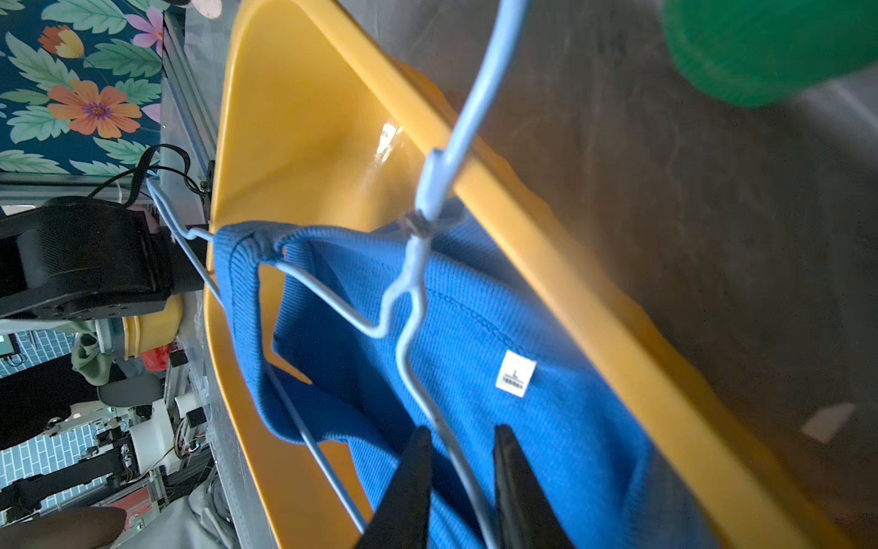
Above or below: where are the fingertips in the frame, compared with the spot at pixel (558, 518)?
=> Above.
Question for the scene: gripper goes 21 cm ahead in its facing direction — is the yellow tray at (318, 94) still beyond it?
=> No.
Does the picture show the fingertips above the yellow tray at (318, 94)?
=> No.
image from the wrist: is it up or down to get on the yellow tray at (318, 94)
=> Up.
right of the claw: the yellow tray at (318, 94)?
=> No.
